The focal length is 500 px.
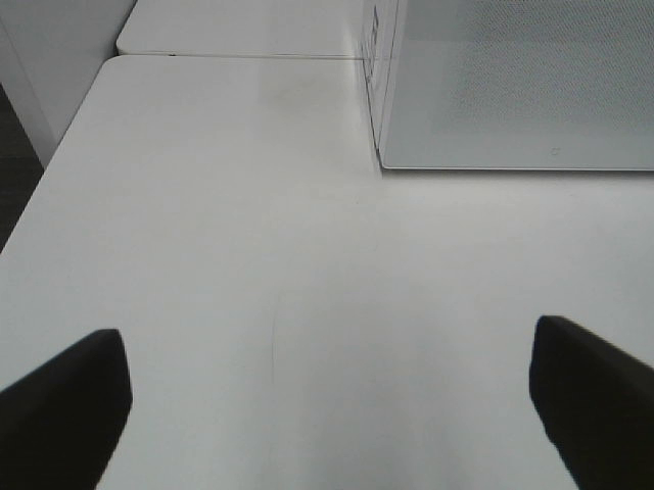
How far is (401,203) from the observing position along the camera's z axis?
1.694ft

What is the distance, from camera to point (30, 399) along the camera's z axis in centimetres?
8.7

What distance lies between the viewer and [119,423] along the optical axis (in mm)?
115

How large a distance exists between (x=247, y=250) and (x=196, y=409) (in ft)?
0.496

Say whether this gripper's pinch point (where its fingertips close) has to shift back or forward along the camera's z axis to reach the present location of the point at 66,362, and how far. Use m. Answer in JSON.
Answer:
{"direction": "back", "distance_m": 0.022}

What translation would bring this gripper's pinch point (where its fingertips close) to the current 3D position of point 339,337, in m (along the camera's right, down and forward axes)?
(0.012, 0.062, 0.290)

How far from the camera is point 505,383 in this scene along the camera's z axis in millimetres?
387

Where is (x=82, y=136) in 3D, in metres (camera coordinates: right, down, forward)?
(-0.276, -0.098, 0.578)

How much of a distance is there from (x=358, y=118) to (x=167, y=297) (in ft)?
1.034

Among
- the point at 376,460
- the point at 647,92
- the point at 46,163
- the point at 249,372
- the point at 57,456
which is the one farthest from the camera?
the point at 46,163

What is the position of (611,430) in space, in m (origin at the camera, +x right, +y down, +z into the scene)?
(0.052, 0.037, 0.092)

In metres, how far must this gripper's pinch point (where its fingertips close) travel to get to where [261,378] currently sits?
0.282

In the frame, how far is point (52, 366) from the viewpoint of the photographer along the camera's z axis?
9.7 cm

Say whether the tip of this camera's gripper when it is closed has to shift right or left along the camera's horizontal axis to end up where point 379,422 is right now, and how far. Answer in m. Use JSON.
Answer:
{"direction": "right", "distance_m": 0.039}

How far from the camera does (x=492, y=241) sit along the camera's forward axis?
48.3 cm

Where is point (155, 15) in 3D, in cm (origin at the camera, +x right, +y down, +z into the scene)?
(-25.8, -31.6, 77.6)

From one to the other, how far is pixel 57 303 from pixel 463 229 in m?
0.370

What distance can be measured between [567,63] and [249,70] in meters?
0.396

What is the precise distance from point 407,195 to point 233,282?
0.659ft

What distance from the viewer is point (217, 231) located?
1.592 ft

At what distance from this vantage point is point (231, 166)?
54.9 centimetres

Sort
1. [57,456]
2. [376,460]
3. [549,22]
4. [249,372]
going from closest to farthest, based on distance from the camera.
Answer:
1. [57,456]
2. [376,460]
3. [249,372]
4. [549,22]

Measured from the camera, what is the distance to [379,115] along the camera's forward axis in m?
0.514

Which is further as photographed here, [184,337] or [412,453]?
[184,337]

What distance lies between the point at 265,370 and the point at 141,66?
18.83 inches

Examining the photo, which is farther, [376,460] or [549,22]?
[549,22]

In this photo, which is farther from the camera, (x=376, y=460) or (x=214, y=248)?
(x=214, y=248)
